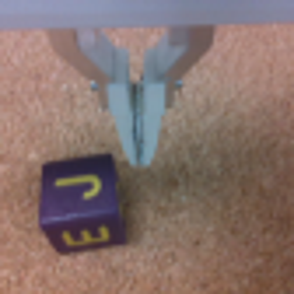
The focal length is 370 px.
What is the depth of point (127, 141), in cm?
22.2
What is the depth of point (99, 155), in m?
0.184
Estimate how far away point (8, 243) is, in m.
0.196
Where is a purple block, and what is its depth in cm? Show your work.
Pixel: (78, 208)
Opposite edges: (73, 162), (84, 245)
Apparent size = √((84 - 73)² + (245 - 162)²) = 84 px
True size ≈ 4.1 cm
Depth = focal length × true size / apparent size = 370 × 4.1 / 84 = 18.1 cm
